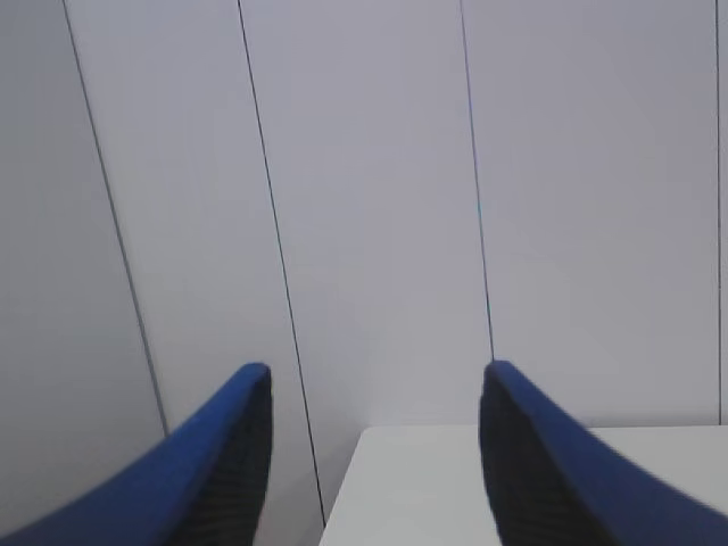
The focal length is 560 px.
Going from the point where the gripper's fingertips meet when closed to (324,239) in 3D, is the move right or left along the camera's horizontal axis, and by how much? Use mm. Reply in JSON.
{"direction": "left", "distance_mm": 83}

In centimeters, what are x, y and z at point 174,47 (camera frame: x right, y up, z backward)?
(-36.1, 39.4, -106.9)

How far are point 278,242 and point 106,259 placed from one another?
1.159 feet

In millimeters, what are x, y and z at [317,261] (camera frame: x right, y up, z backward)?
(-96, -12, -1130)

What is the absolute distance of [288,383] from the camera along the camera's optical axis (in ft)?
3.98

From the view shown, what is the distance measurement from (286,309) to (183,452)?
1.10 meters

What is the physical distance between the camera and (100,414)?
1.11m

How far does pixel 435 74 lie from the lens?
39.24 inches

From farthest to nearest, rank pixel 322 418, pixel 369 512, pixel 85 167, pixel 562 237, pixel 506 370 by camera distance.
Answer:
pixel 322 418
pixel 85 167
pixel 562 237
pixel 369 512
pixel 506 370

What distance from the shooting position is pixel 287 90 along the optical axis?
105.1 centimetres

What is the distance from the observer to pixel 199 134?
1104 millimetres

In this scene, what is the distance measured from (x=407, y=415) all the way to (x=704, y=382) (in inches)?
22.40

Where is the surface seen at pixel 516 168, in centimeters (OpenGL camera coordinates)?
(27.5, 15.6, -101.5)

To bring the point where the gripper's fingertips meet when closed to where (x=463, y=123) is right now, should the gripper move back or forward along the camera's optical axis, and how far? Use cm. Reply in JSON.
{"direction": "forward", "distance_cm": 89.0}

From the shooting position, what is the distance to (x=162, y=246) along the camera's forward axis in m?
1.18

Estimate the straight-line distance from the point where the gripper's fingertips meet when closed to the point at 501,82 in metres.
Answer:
0.95

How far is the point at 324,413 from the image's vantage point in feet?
4.02

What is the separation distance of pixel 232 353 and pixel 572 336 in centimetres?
70.2

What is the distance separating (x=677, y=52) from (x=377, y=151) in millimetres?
523

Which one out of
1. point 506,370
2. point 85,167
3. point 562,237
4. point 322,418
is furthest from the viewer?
point 322,418

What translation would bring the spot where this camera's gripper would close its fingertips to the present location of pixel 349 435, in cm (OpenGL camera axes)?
(-3.6, -36.2, -110.6)

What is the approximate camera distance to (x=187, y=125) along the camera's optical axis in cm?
110.3

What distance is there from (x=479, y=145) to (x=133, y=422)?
2.982ft

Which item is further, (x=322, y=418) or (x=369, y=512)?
(x=322, y=418)

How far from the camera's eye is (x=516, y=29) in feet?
3.13

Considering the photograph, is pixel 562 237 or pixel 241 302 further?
pixel 241 302

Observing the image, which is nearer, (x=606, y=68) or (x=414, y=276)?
(x=606, y=68)
